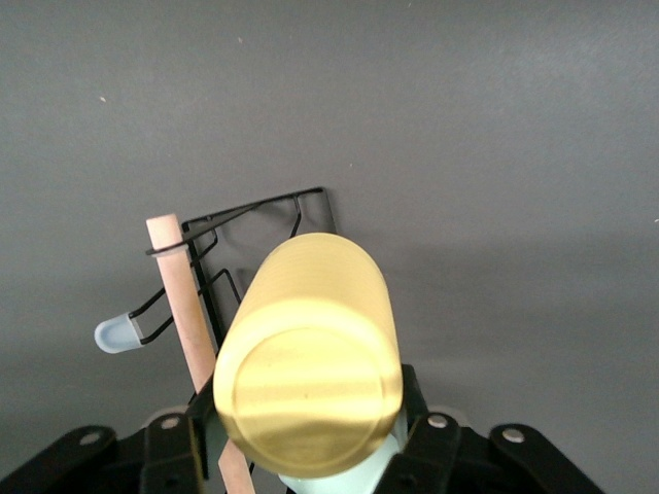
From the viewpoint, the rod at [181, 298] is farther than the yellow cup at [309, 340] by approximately 3 in.
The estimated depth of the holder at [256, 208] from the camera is 14 in.
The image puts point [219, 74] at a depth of 13 in.
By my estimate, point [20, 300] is 15 in from the camera.
